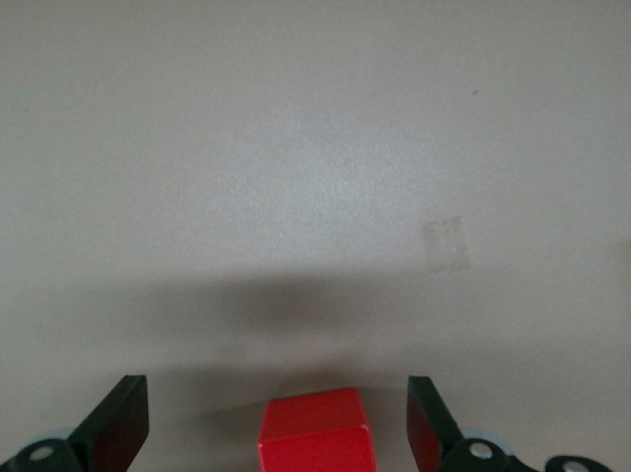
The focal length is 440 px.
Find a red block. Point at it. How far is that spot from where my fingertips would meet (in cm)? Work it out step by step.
Where the fingertips would meet: pixel (278, 386), depth ≈ 16.4 cm
Red block: pixel (314, 445), depth ≈ 19.4 cm
Forward = object depth - fingertip depth = 19.4 - 16.4 = 3.0 cm
Right of the fingertips ≈ 1.4 cm
Down from the fingertips ≈ 3.7 cm
Distance = √(forward² + right² + down²) = √(3.0² + 1.4² + 3.7²) = 5.0 cm
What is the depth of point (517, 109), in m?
0.25
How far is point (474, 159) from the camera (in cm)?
24.5
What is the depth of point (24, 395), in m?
0.24
